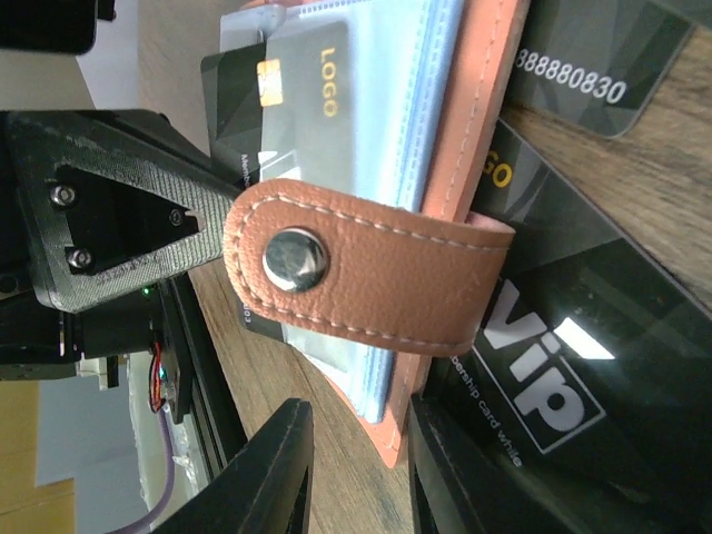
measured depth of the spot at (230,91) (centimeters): 12.0
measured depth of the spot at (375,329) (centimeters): 6.6
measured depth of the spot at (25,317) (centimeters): 30.2
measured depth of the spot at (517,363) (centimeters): 7.5
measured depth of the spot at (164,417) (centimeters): 42.0
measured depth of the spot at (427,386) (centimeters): 9.6
